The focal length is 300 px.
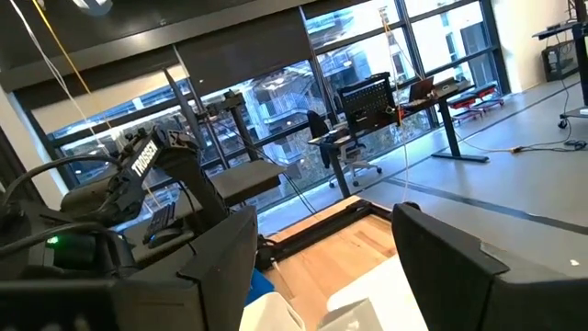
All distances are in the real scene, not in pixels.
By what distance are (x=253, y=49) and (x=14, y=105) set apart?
2535 mm

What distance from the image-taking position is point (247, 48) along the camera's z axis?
140.52 inches

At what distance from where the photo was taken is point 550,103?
3.959 meters

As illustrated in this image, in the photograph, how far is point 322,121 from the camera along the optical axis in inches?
143.92

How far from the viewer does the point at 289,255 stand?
2.657ft

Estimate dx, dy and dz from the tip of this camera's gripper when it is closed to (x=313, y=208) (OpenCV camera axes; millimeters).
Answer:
(145, 463, 3283)

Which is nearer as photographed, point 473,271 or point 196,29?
point 473,271

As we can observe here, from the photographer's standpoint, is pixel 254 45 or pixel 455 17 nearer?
pixel 254 45

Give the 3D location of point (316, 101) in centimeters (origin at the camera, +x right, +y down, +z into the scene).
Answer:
(21.4, -83.3, 387.9)

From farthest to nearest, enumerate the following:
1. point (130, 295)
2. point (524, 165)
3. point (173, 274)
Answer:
point (524, 165), point (173, 274), point (130, 295)

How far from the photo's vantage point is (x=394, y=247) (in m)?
0.668

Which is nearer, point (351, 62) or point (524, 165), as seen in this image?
point (524, 165)

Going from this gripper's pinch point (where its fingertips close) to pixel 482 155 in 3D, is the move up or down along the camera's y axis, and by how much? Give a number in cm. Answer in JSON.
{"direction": "up", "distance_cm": 12.6}

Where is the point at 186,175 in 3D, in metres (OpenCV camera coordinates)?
(-0.234, 0.019, 0.611)

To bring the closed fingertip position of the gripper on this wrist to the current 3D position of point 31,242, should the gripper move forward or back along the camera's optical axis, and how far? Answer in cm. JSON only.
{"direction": "forward", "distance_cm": 13.4}

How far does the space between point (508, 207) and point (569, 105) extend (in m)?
2.487

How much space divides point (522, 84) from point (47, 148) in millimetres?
6534

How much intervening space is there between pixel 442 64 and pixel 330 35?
6.241 ft

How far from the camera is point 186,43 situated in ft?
11.098

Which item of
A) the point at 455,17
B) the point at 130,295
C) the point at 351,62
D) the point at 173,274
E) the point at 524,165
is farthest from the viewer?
the point at 455,17

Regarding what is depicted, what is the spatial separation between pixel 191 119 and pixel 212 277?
1.365 m

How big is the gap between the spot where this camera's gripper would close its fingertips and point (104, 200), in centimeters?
30.2

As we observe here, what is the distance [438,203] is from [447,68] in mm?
2893

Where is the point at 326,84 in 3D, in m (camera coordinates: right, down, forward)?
(0.343, -1.052, 3.844)

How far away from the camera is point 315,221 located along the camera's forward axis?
3.098 feet

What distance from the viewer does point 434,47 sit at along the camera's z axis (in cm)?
450.3

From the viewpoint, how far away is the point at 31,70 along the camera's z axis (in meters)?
3.008
